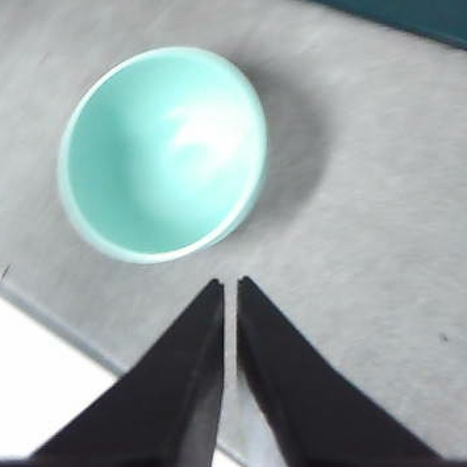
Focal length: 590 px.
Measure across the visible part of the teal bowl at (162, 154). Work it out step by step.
Real size ≈ 12.6 cm
Edge pixels: (60, 195), (264, 114)
Apparent size = sqrt((264 - 60)^2 + (195 - 114)^2) = 219 px
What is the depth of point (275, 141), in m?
0.358
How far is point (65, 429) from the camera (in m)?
0.072
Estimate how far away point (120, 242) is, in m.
0.322
